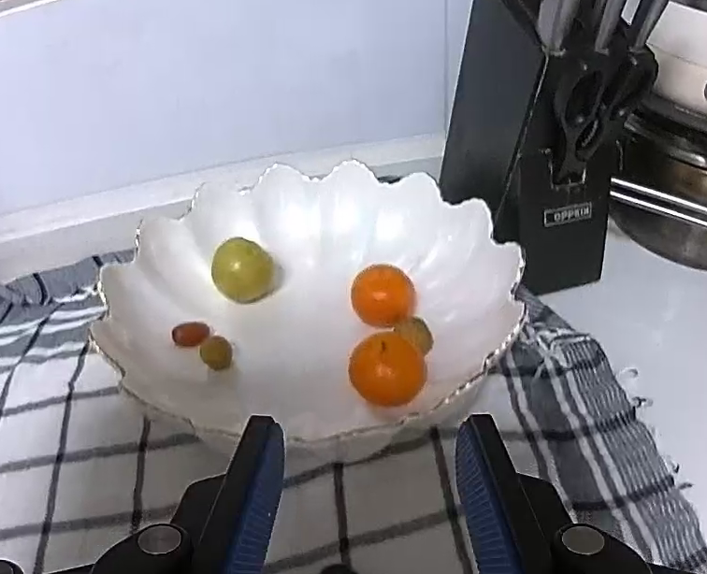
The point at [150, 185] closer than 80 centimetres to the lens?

yes

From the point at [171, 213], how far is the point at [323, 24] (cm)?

21.6

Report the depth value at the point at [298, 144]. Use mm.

520

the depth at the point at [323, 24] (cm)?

45.6

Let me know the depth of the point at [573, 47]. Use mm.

307

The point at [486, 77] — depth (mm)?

384

